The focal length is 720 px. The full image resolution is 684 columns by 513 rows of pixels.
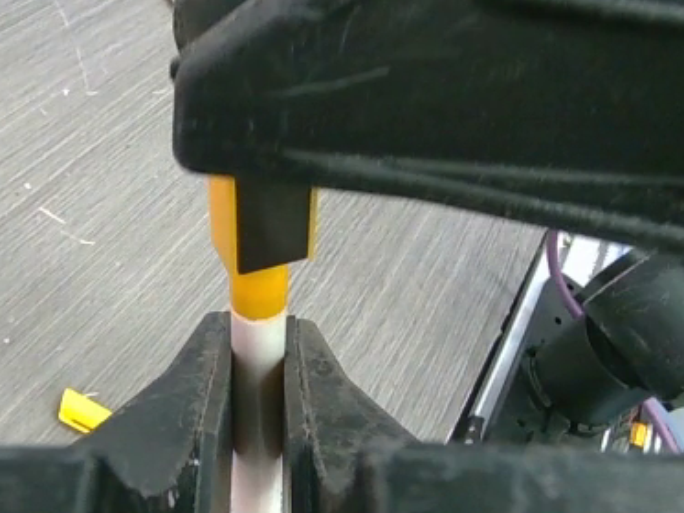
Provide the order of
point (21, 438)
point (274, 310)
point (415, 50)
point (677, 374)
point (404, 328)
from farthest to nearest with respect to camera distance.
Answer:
point (404, 328), point (677, 374), point (21, 438), point (274, 310), point (415, 50)

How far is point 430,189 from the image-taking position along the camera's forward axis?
0.082m

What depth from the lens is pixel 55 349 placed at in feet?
1.178

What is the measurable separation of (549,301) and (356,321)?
15.9cm

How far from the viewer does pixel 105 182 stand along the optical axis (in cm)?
43.4

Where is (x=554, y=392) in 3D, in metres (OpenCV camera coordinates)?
(0.131, 0.085, 0.465)

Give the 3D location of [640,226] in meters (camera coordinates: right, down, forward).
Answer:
(0.032, -0.003, 0.081)

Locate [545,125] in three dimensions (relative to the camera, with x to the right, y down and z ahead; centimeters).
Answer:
(2.1, -1.4, 7.8)

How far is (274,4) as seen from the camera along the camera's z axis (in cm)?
7.3

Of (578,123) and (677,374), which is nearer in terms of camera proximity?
(578,123)

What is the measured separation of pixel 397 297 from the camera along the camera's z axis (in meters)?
0.487

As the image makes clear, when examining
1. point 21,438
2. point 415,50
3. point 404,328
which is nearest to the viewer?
point 415,50

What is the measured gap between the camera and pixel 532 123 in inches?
3.07

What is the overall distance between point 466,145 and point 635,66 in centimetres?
1.8

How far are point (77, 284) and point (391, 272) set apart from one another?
211 mm

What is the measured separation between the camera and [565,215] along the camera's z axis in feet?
0.268

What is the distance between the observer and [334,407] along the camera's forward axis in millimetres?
97

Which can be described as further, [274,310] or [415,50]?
[274,310]

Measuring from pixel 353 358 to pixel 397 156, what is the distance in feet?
1.212

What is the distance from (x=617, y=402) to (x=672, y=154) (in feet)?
1.315

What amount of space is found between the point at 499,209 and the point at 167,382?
0.176 feet

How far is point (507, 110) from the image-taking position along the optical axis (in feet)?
0.254
